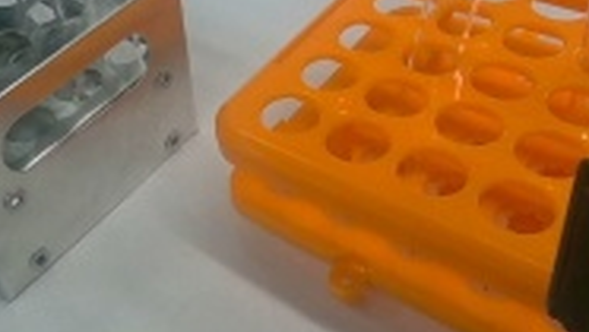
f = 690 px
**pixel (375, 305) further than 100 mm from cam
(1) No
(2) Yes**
2

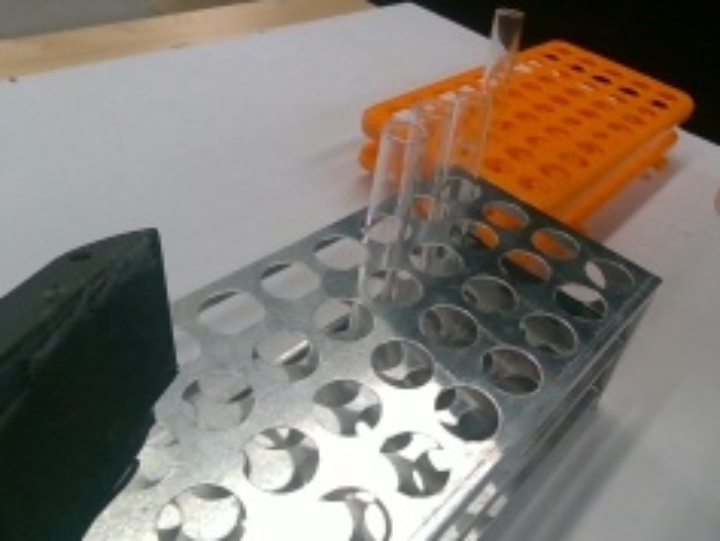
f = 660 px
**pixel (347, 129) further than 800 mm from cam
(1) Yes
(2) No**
2

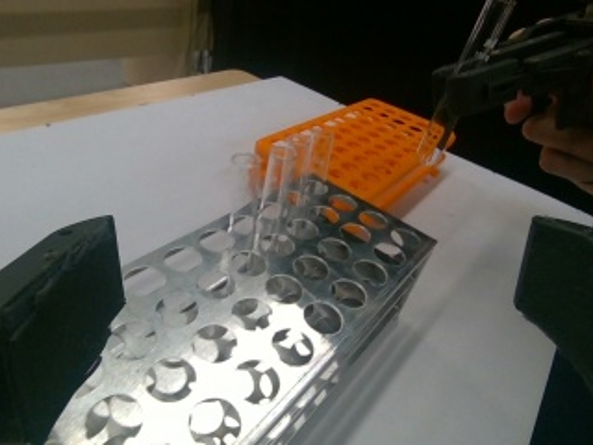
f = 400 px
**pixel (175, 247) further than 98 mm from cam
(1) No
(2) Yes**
2

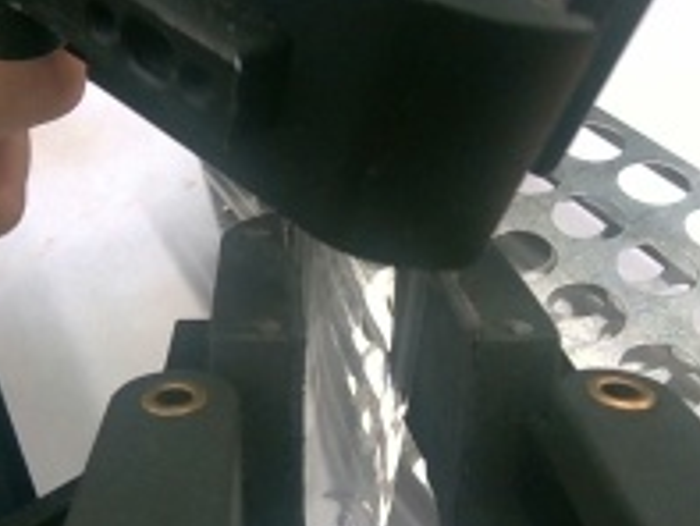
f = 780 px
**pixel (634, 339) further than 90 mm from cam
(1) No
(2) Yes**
2

